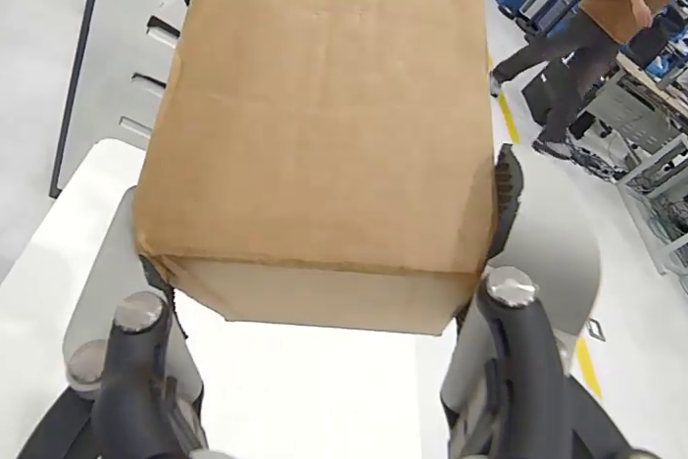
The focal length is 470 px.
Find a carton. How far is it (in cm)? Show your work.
Position in the image: (319, 156)
Opposite edges: (146, 153), (494, 162)
Size in the image = sqrt((494 - 146)**2 + (162 - 153)**2) = 348 px
Actual size ~ 7.9 cm
Distance from the camera = focal length * actual size / size in the image = 470 * 7.9 / 348 = 10.7 cm
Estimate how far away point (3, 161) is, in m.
1.361
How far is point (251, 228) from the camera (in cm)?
10.0
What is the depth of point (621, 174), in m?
3.773
